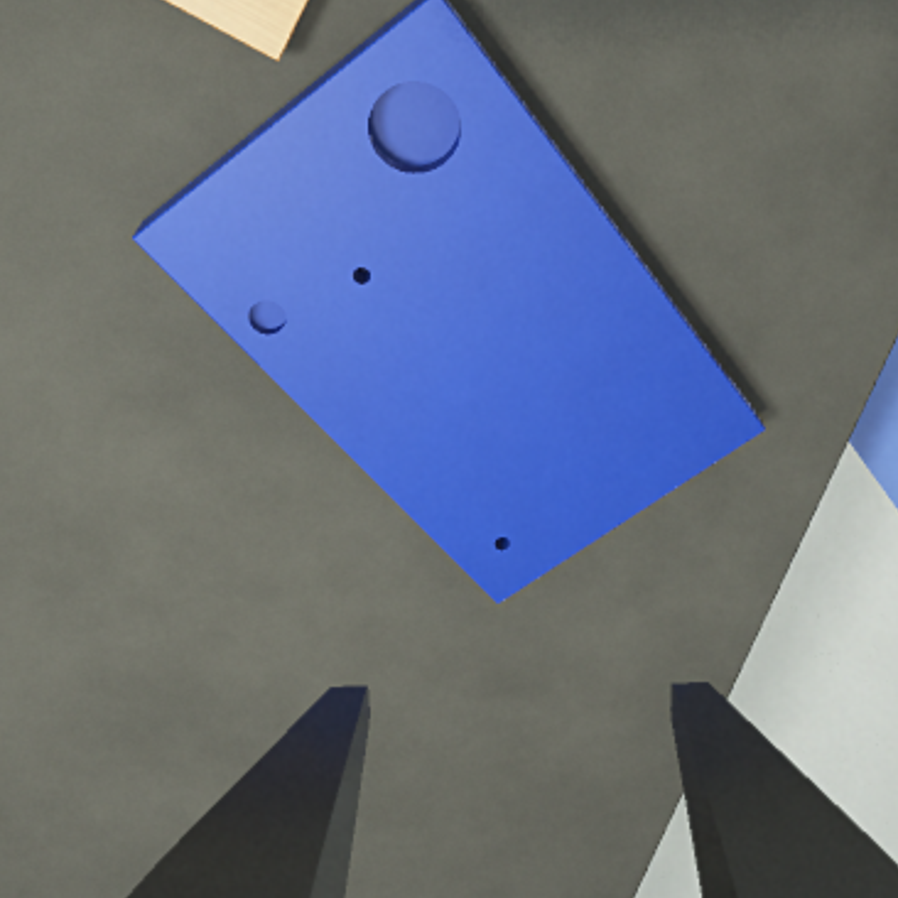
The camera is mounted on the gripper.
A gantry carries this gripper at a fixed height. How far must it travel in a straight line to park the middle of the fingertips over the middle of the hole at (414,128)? 2 cm.
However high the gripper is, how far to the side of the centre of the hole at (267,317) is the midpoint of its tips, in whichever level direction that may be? 8 cm.
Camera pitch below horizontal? 58 deg.
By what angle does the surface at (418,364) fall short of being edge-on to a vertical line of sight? 90 deg.
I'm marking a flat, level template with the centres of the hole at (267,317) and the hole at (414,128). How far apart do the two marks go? 8 cm.
